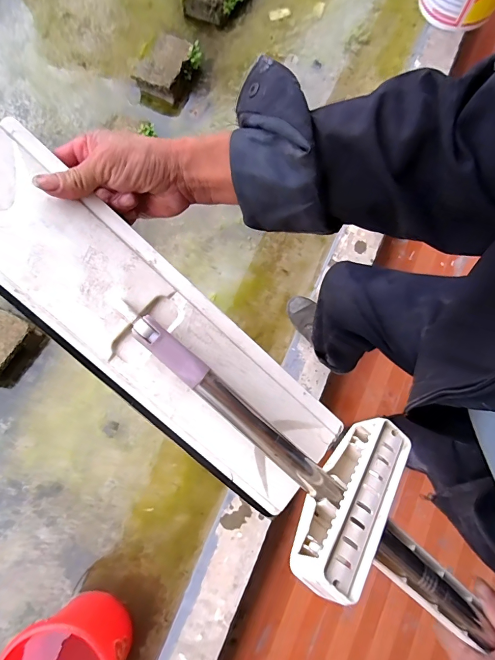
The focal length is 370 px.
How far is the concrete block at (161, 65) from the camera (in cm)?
155.0
